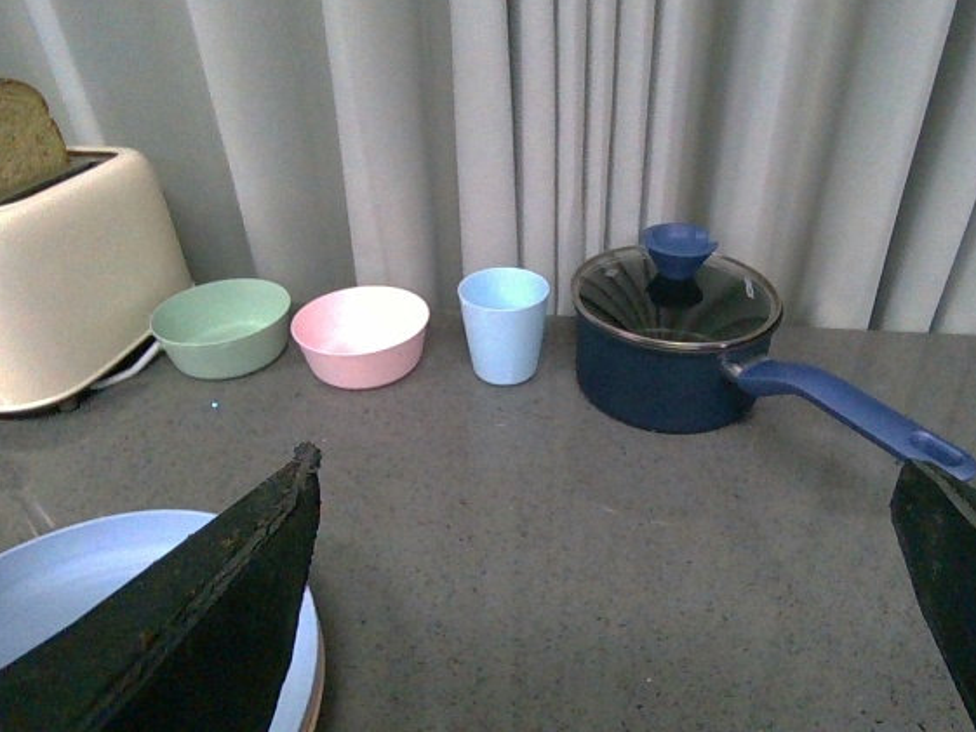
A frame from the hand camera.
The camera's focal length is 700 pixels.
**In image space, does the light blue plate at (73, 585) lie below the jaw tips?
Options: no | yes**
yes

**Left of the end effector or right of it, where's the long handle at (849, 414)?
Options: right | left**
right

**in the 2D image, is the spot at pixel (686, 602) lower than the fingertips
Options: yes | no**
yes

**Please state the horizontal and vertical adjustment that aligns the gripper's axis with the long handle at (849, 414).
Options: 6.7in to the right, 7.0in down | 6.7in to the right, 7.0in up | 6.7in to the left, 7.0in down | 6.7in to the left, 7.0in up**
6.7in to the right, 7.0in down

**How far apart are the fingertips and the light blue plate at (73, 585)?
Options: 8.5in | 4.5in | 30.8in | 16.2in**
16.2in

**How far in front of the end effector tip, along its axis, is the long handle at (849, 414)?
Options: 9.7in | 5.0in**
9.7in

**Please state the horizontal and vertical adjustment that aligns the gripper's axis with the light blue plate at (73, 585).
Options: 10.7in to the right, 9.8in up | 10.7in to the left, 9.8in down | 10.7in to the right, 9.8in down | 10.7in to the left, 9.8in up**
10.7in to the left, 9.8in down

